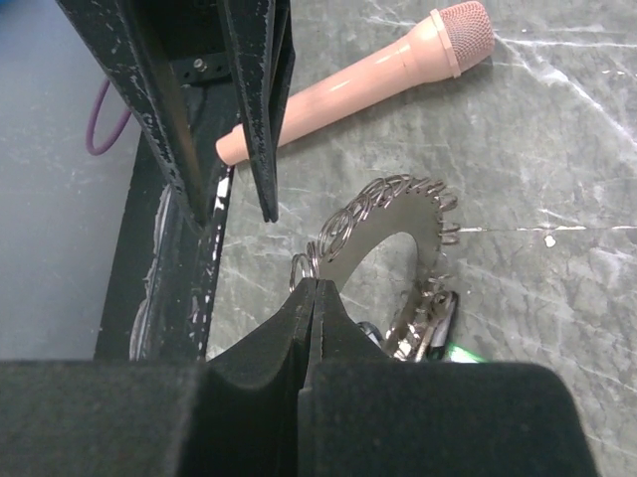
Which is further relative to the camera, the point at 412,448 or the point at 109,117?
the point at 109,117

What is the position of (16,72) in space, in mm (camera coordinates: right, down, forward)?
(-409, -226, 593)

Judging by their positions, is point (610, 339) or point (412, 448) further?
point (610, 339)

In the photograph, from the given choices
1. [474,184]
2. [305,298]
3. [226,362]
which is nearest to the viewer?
[226,362]

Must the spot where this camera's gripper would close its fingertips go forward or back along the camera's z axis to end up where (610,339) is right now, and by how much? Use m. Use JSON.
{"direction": "forward", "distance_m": 0.096}

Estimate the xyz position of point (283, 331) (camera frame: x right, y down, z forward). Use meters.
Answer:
(-0.008, 0.021, 0.096)

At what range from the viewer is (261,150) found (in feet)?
0.47

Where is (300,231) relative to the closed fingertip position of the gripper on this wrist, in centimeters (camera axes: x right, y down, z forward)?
(-1.4, -2.4, 20.1)

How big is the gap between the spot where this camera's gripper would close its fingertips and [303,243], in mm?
197

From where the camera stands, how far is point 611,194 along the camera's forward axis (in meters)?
0.27

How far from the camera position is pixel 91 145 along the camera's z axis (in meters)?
0.48

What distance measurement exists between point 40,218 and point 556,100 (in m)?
0.52

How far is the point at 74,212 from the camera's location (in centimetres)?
46.4

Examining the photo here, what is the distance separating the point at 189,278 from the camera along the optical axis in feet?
1.25

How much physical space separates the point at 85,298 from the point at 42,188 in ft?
0.54

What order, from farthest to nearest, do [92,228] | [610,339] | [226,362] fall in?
[92,228] > [610,339] > [226,362]

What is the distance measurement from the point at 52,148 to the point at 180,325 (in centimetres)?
29.9

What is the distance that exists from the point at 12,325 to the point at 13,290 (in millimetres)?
38

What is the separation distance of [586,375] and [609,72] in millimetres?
202

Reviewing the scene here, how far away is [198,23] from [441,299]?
21.0 cm

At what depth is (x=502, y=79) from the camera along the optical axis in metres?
0.31

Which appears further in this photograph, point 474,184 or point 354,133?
point 354,133

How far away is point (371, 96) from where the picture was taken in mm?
330

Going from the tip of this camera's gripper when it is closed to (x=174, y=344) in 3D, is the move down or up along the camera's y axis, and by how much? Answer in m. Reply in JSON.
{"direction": "down", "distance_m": 0.072}

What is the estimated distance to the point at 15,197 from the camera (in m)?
0.52

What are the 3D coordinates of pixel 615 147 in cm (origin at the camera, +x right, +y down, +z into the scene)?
(19.3, -5.9, 27.1)

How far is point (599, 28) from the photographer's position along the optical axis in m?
0.29
